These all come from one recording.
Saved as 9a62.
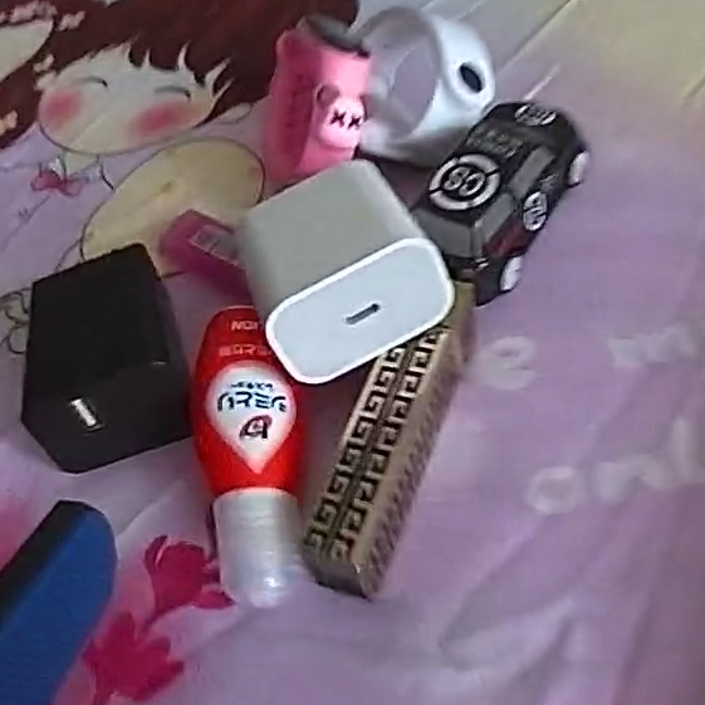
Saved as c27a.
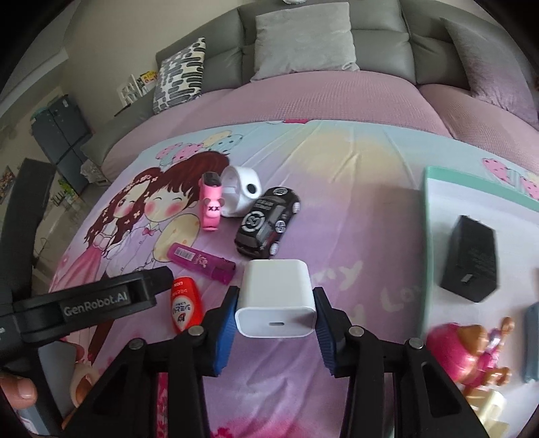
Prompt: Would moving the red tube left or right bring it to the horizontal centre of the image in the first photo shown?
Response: right

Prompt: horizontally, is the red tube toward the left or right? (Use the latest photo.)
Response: left

